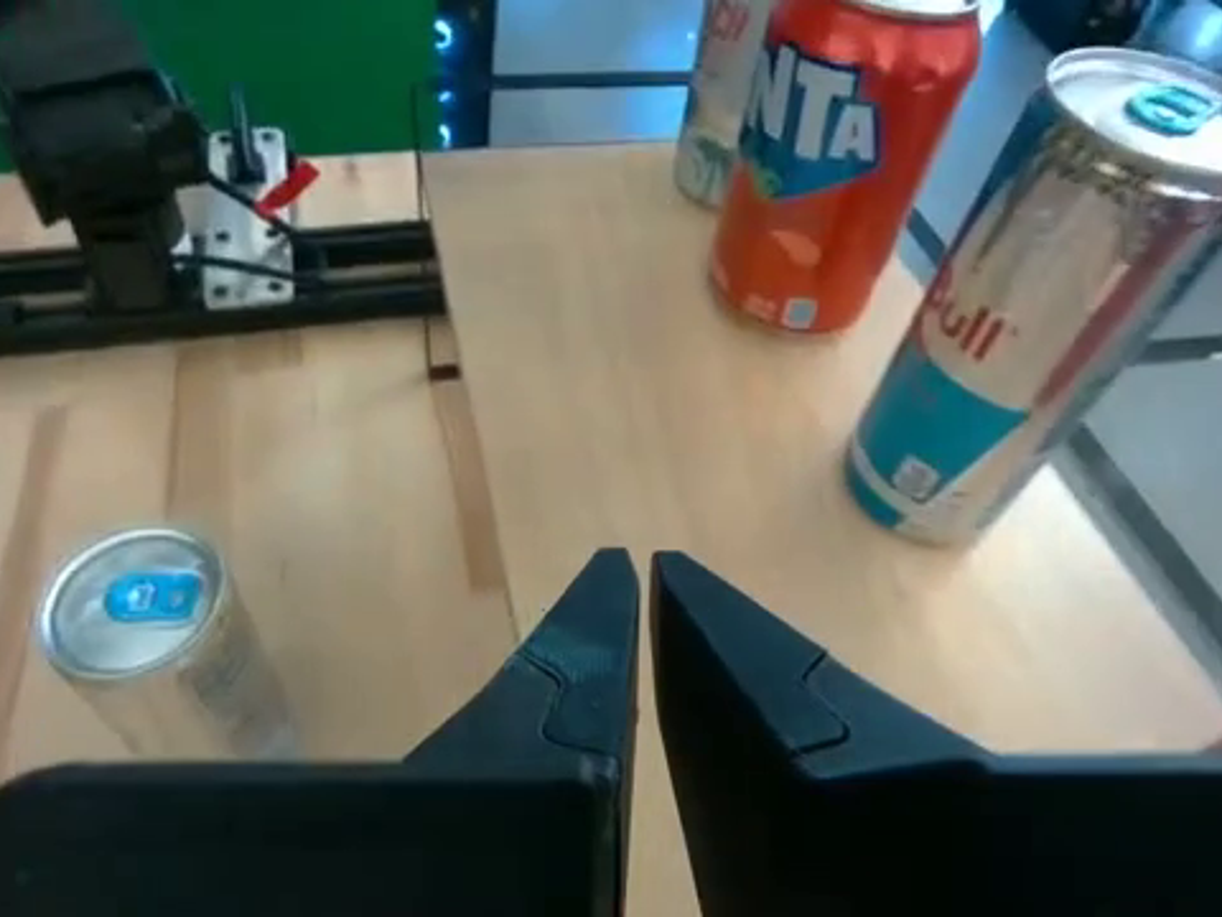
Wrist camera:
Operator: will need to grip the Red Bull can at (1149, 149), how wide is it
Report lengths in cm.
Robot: 5.0
